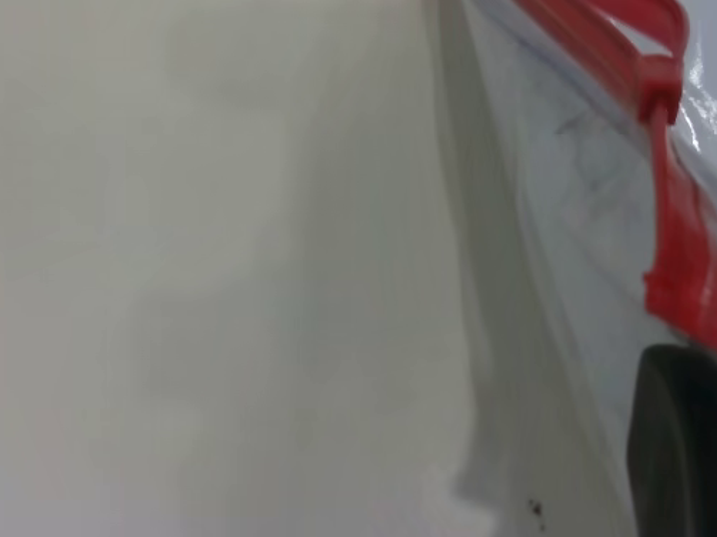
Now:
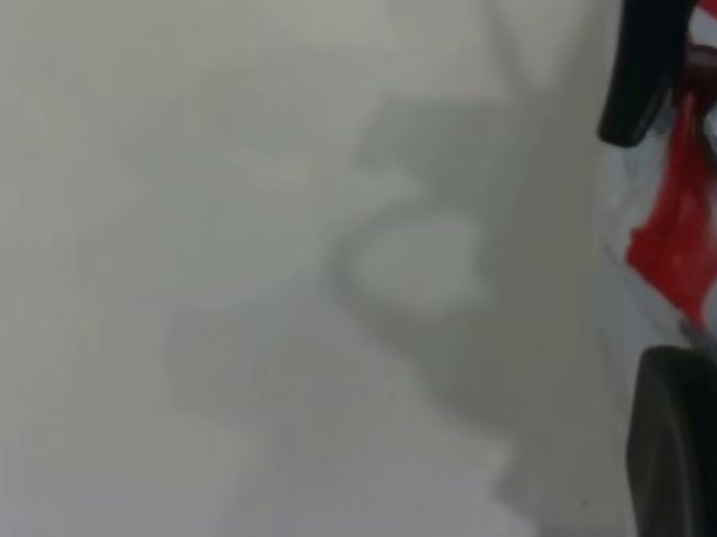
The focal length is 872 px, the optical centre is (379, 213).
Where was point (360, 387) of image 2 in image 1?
[337, 59]
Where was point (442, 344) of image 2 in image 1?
[414, 30]
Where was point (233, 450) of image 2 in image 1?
[216, 101]
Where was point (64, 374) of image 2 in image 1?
[63, 28]
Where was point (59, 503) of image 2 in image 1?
[52, 129]
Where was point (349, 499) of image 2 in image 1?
[318, 142]
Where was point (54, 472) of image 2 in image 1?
[50, 104]
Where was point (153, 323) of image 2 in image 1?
out of view
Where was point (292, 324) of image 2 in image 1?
[278, 5]
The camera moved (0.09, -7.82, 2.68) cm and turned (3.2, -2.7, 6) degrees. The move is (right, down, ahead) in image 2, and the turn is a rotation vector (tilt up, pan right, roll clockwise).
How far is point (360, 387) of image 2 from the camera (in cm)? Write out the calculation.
Same point in image 1: (337, 59)
Lens distortion: small
Without the rotation = (337, 59) rotated by (-3.2, 2.7, -6) degrees = (365, 112)
Shift in y = 112 - 387 = -275 px
Pixels from centre = 112 - 213 = -101 px
Depth = (focal length * move down - pixels from centre * move ahead) / shift = (872 * (-7.82) - (-101) * 2.68) / (-275) = (-6819.04 - (-270.68)) / (-275) = -6548.36 / (-275) = 23.8 cm
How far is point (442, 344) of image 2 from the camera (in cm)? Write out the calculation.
Same point in image 1: (414, 30)
Lens distortion: small
Without the rotation = (414, 30) rotated by (-3.2, 2.7, -6) degrees = (438, 75)
Shift in y = 75 - 344 = -269 px
Pixels from centre = 75 - 213 = -138 px
Depth = (focal length * move down - pixels from centre * move ahead) / shift = (872 * (-7.82) - (-138) * 2.68) / (-269) = (-6819.04 - (-369.84)) / (-269) = -6449.2 / (-269) = 24.0 cm
